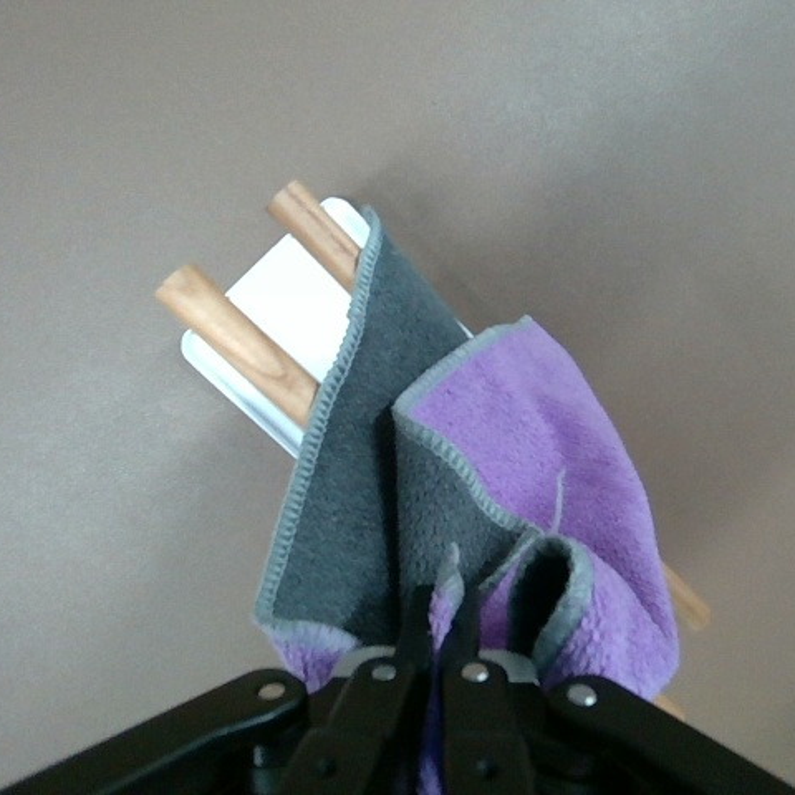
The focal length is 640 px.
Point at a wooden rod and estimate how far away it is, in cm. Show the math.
Position in the image: (194, 298)
Edges: (226, 360), (257, 328)
Apparent size = sqrt((257 - 226)^2 + (360 - 328)^2) = 45 px
Actual size ≈ 1.3 cm
Distance from the camera = focal length * actual size / apparent size = 640 * 1.3 / 45 = 18.5 cm
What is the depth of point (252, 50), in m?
0.295
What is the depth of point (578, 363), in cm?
35.6
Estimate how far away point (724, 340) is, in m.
0.376
